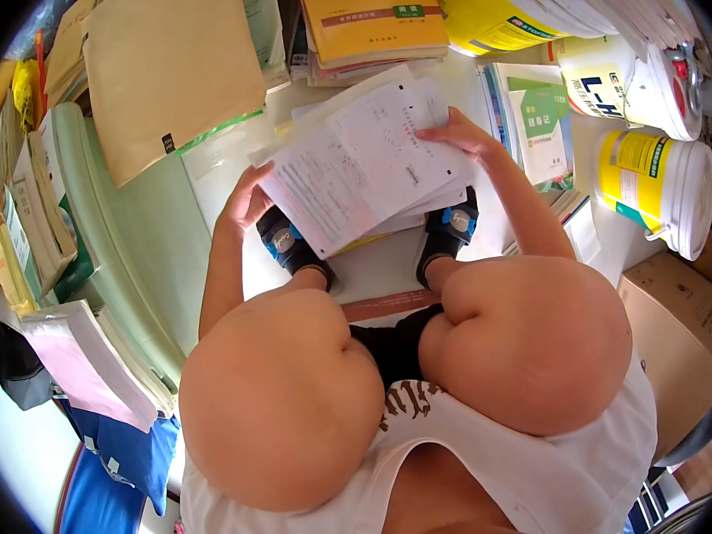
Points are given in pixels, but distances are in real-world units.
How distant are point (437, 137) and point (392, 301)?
387 mm

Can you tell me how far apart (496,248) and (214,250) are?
66.2 cm

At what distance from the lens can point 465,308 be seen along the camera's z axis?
0.24 metres

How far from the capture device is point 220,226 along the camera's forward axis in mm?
414

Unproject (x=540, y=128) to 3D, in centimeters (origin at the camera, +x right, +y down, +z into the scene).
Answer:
(40.4, -30.7, 44.2)

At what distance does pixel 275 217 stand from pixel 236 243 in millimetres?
122

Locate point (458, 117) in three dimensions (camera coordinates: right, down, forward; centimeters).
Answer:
(16.9, -25.0, 38.4)

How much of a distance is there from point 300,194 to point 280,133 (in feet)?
0.53

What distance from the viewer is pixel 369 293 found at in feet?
2.10

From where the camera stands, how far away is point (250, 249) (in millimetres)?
726

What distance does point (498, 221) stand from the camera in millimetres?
640

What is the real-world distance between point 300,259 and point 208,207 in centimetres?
25.6

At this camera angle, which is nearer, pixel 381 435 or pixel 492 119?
pixel 381 435

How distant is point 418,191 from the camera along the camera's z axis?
1.506ft

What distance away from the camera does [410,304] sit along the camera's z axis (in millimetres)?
630

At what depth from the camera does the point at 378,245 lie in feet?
2.02

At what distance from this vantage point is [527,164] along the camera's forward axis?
0.47m

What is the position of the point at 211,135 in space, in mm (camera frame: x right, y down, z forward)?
(-197, -178, 302)

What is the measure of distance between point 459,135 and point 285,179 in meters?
0.31
